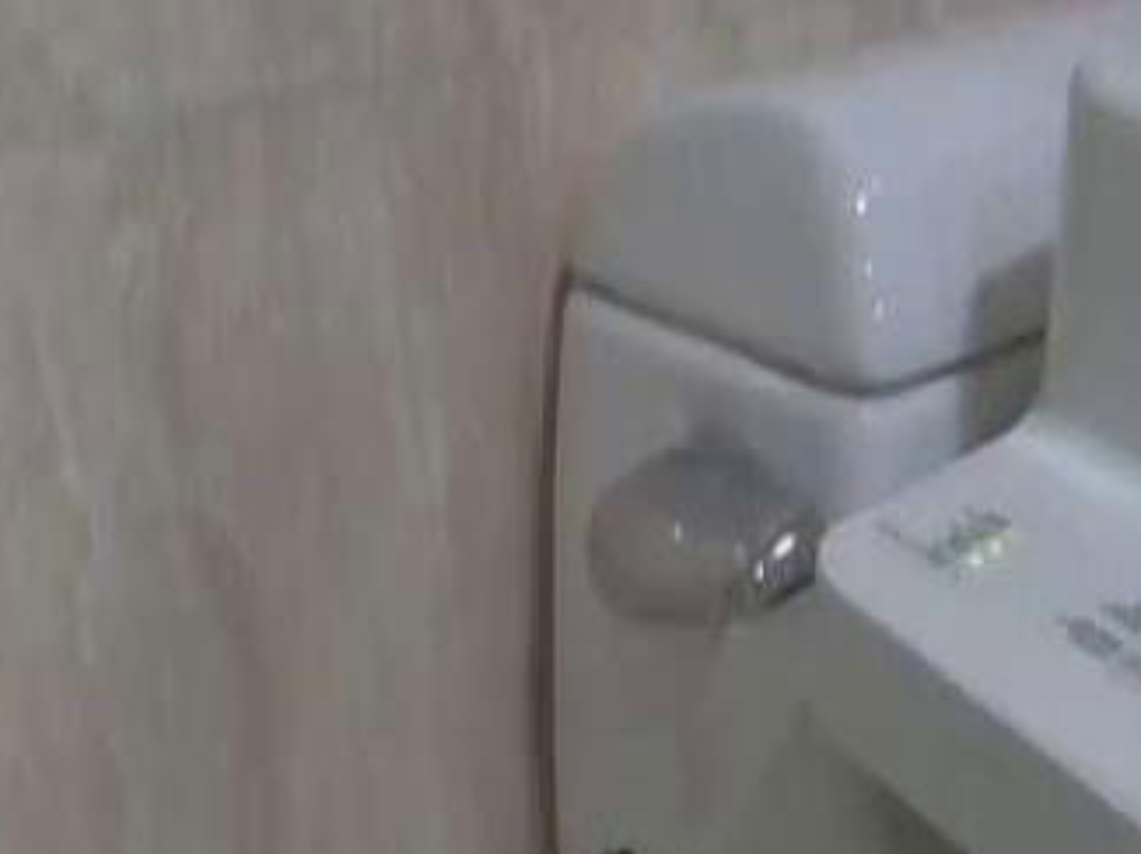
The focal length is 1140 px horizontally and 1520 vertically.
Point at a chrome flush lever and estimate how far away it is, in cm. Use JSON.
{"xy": [698, 540], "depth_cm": 34.6}
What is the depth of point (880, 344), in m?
0.337
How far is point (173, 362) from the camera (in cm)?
39.8
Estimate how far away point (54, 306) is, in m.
0.371
